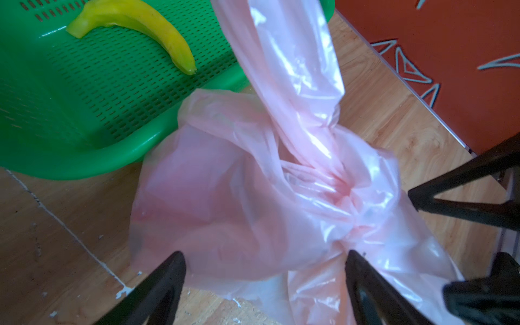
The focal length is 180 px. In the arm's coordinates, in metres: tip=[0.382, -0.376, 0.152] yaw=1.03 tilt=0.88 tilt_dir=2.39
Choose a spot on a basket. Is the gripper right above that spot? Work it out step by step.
Basket: pixel (93, 94)
Spot straight below the gripper: (235, 247)
Offset right in the picture: about -0.182 m
Offset up in the picture: about 0.160 m
Picture right, in the arm's axes = (cos(yaw), sin(yaw)) = (cos(1.03), sin(1.03)) = (0.515, 0.857)
Picture up, in the arm's axes = (-sin(yaw), cos(yaw)) = (-0.857, 0.515)
Move = offset right * picture right + offset up * picture up = -0.182 * (0.515, 0.857) + 0.160 * (-0.857, 0.515) = (-0.231, -0.074) m
Goal = tip + move = (0.382, -0.376) + (-0.231, -0.074) = (0.151, -0.450) m
Length of the move = sqrt((-0.231)^2 + (-0.074)^2) = 0.243 m
Lined up (within 0.02 m)? 0.243 >= 0.02, so no
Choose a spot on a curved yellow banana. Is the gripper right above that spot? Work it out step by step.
Curved yellow banana: pixel (130, 14)
Spot straight below the gripper: (235, 247)
Offset right in the picture: about -0.152 m
Offset up in the picture: about 0.257 m
Picture right, in the arm's axes = (cos(yaw), sin(yaw)) = (cos(1.03), sin(1.03)) = (0.515, 0.857)
Picture up, in the arm's axes = (-sin(yaw), cos(yaw)) = (-0.857, 0.515)
Move = offset right * picture right + offset up * picture up = -0.152 * (0.515, 0.857) + 0.257 * (-0.857, 0.515) = (-0.299, 0.002) m
Goal = tip + move = (0.382, -0.376) + (-0.299, 0.002) = (0.083, -0.374) m
Length of the move = sqrt((-0.299)^2 + 0.002^2) = 0.299 m
Lined up (within 0.02 m)? 0.299 >= 0.02, so no
